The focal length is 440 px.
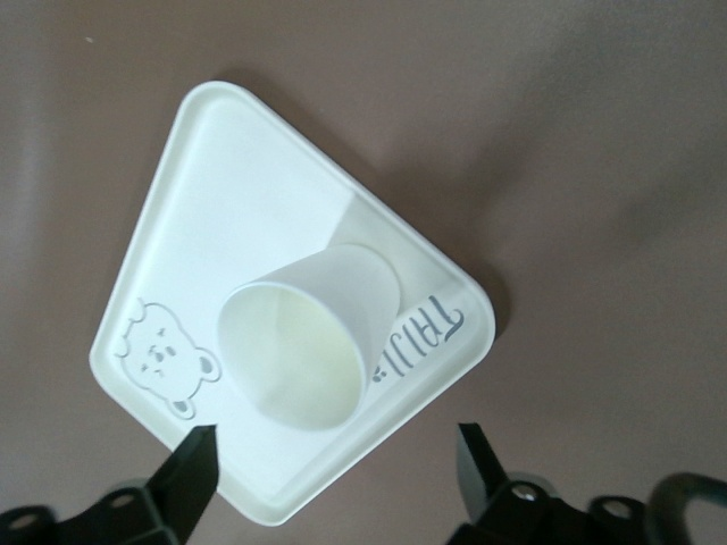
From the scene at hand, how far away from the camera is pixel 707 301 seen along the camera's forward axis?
0.198 meters

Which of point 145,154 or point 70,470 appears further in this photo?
point 70,470

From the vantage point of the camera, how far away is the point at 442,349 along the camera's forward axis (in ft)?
0.823

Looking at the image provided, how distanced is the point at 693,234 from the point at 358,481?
0.265 metres

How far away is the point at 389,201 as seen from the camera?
0.235m

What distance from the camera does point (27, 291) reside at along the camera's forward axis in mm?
384

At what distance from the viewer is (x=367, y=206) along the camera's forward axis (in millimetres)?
235

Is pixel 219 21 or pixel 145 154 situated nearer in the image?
pixel 219 21

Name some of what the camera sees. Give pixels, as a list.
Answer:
- cup (303,341)

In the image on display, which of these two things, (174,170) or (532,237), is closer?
(532,237)

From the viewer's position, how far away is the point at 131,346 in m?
0.352

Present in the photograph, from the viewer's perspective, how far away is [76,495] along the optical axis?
495 millimetres

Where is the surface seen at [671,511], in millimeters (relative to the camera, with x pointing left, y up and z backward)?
(-76, -59, -108)

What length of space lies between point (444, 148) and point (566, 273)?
0.282ft

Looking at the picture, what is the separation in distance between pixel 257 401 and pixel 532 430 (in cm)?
16.1

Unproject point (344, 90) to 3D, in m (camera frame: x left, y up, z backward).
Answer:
(0.011, 0.093, -0.222)

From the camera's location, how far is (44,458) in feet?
1.601

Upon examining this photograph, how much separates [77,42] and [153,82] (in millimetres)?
58
